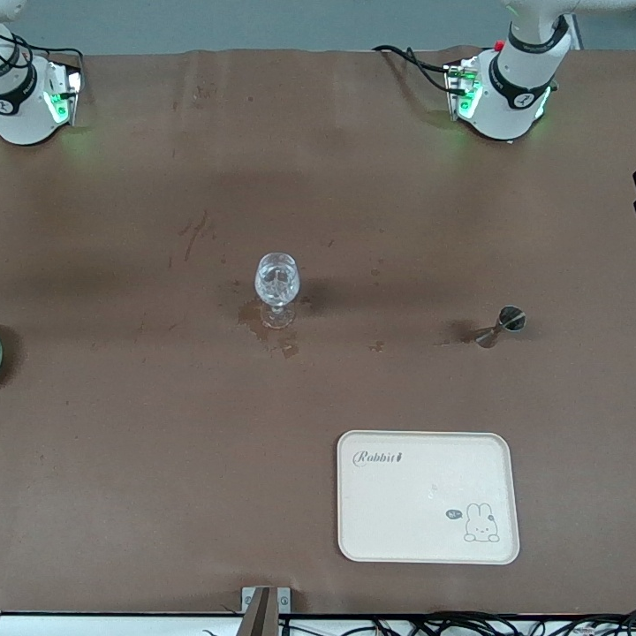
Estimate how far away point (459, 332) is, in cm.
112.2
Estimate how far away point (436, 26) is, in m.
2.472
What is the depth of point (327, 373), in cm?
109.9
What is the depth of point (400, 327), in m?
1.128
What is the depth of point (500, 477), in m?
1.023
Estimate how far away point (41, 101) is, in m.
1.232
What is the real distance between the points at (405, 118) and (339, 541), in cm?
90.5
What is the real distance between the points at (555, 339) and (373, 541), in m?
0.519
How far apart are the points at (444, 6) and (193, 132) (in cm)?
178.4
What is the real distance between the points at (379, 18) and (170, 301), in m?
1.929
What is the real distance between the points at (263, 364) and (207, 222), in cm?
33.2
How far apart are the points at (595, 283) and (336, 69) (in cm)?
72.9
